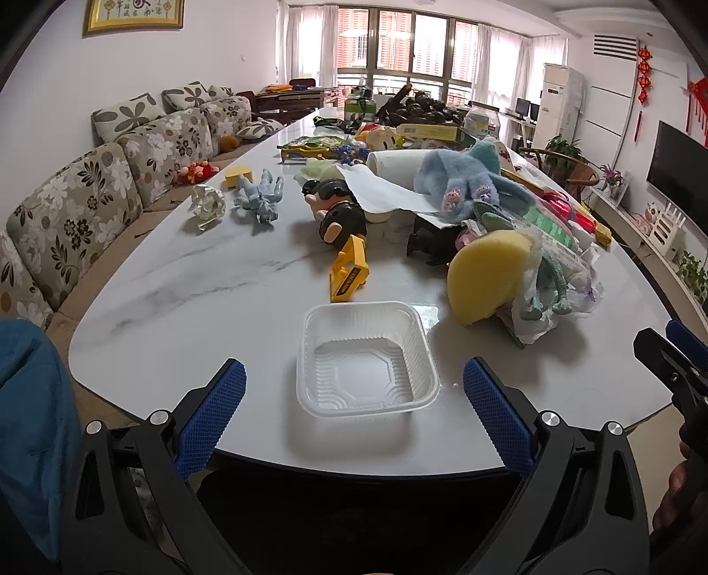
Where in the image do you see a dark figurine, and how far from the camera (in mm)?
(339,215), 218 mm

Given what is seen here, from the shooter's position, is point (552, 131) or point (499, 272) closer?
point (499, 272)

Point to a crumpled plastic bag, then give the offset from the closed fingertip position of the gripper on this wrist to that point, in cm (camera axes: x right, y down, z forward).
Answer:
[538, 329], offset (11.3, -1.1, 0.9)

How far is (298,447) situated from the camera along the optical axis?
0.381ft

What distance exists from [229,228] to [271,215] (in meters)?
0.047

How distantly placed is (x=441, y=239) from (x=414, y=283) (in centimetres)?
4.7

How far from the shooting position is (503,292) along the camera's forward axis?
0.483 feet

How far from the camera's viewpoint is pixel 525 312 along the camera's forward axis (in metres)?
0.142

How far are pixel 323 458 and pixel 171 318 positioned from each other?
14.7 cm

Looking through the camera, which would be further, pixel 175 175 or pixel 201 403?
pixel 175 175

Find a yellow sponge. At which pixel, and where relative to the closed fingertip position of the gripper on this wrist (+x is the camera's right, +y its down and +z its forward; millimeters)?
[486,274], offset (77, -44, 18)

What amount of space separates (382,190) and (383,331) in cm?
14.3

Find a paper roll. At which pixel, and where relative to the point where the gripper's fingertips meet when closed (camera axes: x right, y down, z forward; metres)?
(398,162), offset (0.053, -0.194, 0.176)

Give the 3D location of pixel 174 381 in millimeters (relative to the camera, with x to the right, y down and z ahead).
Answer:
(-112, 56, 134)

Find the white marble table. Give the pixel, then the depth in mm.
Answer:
[186,283], 197 mm

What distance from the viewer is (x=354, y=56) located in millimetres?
3185

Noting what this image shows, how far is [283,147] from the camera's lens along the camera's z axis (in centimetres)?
45.6

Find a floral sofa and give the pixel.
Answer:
(89,199)

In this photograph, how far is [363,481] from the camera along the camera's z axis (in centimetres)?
10.7

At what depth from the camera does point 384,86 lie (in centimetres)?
353.3

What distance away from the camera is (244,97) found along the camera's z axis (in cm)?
191.0

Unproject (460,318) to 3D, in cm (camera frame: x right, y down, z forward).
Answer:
(6.9, 1.8, 17.1)

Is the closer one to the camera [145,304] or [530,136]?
[145,304]
